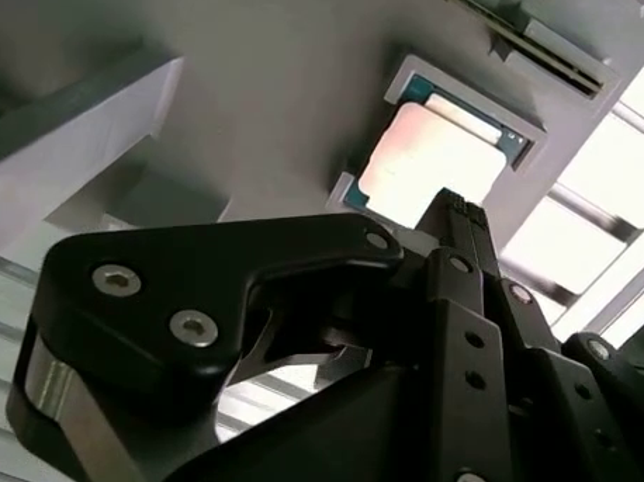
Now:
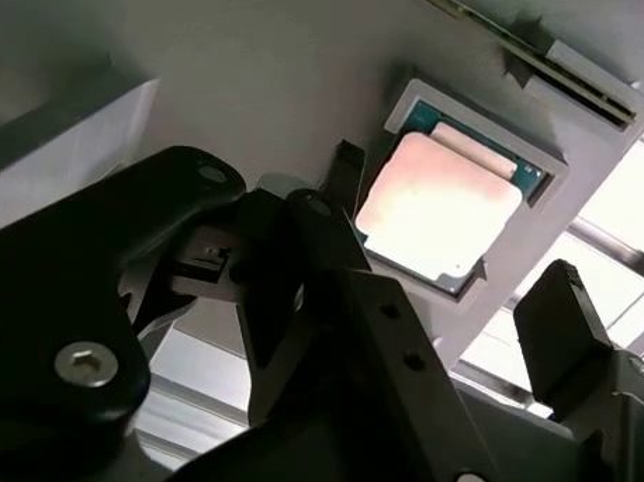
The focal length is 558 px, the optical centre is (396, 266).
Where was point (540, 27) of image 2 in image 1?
[520, 9]
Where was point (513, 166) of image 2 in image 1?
[498, 133]
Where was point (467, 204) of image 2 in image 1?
[457, 168]
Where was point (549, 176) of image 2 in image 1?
[530, 142]
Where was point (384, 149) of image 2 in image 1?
[384, 119]
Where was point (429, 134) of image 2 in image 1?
[424, 104]
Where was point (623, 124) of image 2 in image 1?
[592, 93]
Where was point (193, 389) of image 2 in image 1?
hidden
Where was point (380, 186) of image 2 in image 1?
[380, 151]
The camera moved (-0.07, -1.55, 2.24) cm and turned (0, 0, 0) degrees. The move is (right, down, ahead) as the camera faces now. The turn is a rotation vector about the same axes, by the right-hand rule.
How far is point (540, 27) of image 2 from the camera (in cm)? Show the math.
Match in image 1: (520, 9)
Lens distortion: small
Without the rotation = (520, 9) rotated by (0, 0, 0) degrees = (520, 9)
Disparity in x = 520 - 540 = -20 px
Pixels from centre = 520 - 396 = 124 px
Depth = (focal length · move right - pixels from centre · move ahead) / disparity = (558 · (-0.07) - 124 · 2.24) / (-20) = (-39.06 - 277.76) / (-20) = -316.82 / (-20) = 15.8 cm
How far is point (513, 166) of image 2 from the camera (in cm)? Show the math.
Match in image 1: (498, 133)
Lens distortion: small
Without the rotation = (498, 133) rotated by (0, 0, 0) degrees = (498, 133)
Disparity in y = 133 - 166 = -33 px
Pixels from centre = 133 - 266 = -133 px
Depth = (focal length · move down - pixels from centre · move ahead) / disparity = (558 · (-1.55) - (-133) · 2.24) / (-33) = (-864.9 - (-297.92)) / (-33) = -566.98 / (-33) = 17.2 cm
